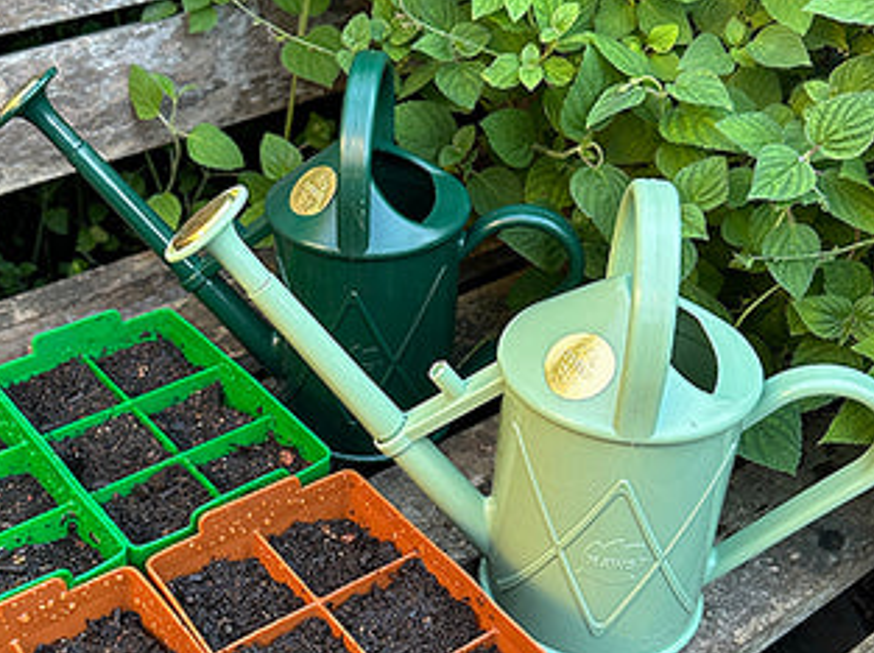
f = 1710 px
I need to know which of the watering can handle near (649, 299) and the dark green watering can near (339, 252) is farther from the camera.
the dark green watering can
How much length does the watering can spout near (347, 372) have?
roughly 195 millimeters
What's the range from the camera to the watering can spout near (347, 372)?
roughly 811 millimeters
camera to the mint green watering can near (593, 436) distance pls
roughly 756 millimeters
Sanity check: how long is the watering can handle near (649, 299) really?
roughly 107 millimeters
